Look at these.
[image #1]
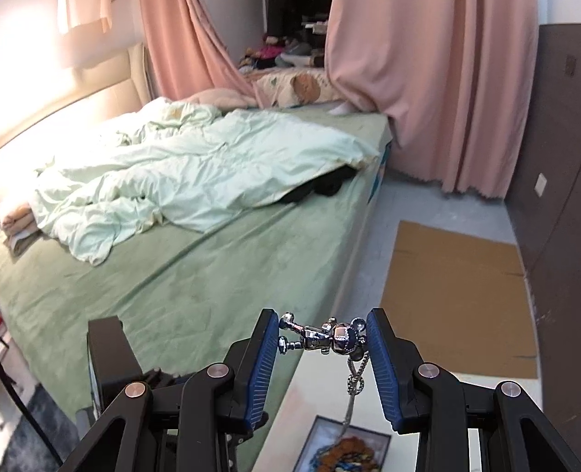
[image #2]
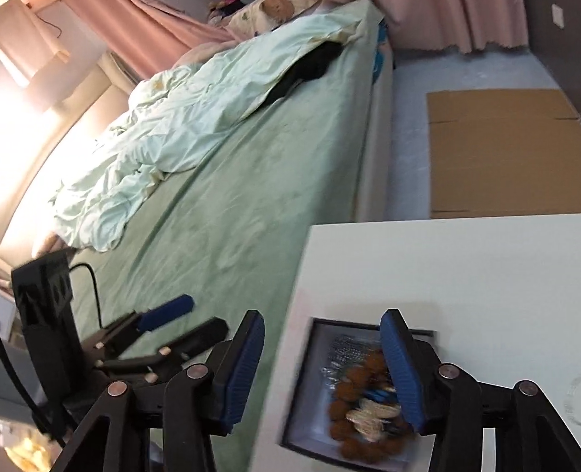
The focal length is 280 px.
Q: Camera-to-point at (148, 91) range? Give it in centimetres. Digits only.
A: 117.6
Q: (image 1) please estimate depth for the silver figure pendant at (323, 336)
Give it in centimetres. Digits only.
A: 12.1
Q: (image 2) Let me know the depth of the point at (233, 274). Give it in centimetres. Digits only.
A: 38.9
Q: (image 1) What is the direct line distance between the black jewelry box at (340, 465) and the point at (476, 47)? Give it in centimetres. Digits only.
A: 164.4
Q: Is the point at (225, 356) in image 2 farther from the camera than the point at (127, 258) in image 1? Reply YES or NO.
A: NO
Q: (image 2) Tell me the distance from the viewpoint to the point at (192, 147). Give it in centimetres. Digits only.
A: 66.1
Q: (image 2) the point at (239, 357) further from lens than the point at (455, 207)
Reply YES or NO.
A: NO
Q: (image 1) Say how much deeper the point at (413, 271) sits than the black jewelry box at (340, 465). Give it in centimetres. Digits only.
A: 84.1
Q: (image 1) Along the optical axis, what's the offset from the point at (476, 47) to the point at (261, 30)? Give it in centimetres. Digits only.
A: 108.7
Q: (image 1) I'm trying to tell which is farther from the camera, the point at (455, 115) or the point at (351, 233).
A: point at (455, 115)
